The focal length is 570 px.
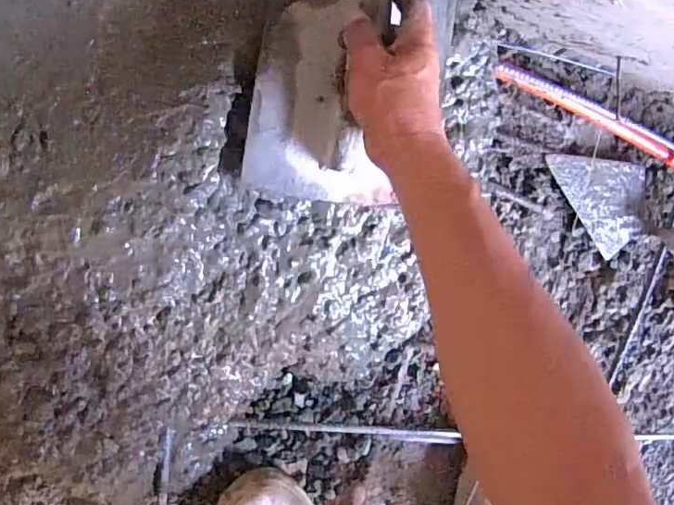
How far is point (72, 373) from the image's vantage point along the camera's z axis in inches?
18.16

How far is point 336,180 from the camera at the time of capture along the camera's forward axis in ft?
1.533

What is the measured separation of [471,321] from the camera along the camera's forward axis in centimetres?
31.8

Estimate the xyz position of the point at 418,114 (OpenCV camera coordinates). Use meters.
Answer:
(0.050, -0.088, 0.349)

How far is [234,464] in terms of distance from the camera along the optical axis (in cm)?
63.3

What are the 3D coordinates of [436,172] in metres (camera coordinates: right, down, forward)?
(0.059, -0.049, 0.338)

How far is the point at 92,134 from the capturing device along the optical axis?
1.366ft

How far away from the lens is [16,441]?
0.460m

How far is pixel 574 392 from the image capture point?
0.905 feet

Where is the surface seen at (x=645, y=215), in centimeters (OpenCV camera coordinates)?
(41.2, -6.8, 68.9)

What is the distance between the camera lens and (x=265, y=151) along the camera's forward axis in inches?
17.93

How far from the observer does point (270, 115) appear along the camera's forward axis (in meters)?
0.445
